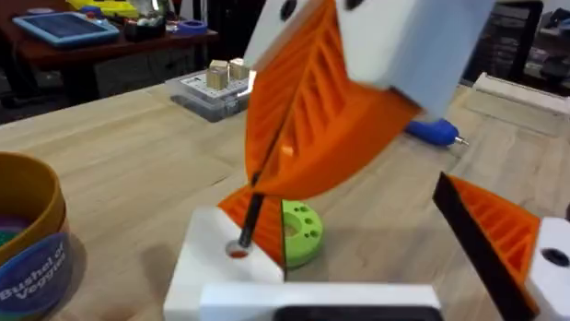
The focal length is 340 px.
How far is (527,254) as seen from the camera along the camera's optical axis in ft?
0.300

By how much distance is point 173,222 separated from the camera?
374mm

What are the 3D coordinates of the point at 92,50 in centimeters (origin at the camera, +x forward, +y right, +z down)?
(104.4, -60.0, -34.3)

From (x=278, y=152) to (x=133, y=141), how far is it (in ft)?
1.352

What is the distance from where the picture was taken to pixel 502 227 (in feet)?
0.337

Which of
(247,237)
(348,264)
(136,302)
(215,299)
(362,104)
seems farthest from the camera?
(348,264)

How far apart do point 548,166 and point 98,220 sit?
0.681 meters

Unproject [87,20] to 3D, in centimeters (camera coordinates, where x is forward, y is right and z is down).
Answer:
(115.1, -68.0, -47.9)

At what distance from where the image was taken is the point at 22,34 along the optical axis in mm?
1055

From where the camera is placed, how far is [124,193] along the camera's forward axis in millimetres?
404

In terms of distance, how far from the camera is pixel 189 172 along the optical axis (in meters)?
0.448

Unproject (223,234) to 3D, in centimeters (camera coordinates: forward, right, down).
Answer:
(9.4, -1.7, 2.1)

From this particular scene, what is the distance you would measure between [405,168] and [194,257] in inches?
18.74

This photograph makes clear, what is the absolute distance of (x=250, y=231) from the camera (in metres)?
0.096

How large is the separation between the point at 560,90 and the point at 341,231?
176.7cm

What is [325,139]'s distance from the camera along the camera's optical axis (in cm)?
12.6

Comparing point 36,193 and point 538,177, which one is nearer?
point 36,193

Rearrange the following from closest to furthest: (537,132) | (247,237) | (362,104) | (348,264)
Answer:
(247,237) < (362,104) < (348,264) < (537,132)

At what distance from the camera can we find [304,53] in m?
0.153

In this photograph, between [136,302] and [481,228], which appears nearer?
[481,228]

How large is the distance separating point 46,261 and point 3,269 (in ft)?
0.106

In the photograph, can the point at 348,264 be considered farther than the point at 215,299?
Yes

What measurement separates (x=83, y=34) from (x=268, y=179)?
115.7 centimetres
